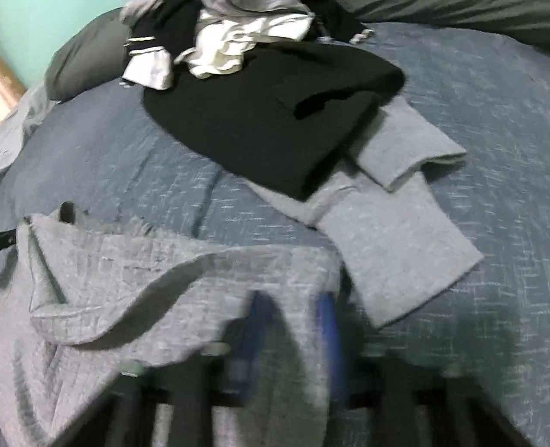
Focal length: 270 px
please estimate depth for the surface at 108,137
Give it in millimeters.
roughly 366 mm
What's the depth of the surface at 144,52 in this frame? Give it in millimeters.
roughly 346 mm
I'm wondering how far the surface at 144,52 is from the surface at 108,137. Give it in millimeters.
roughly 156 mm
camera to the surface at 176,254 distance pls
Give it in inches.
roughly 6.2 in
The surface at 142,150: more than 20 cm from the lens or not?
yes
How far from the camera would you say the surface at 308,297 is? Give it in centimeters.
roughly 11.7 cm
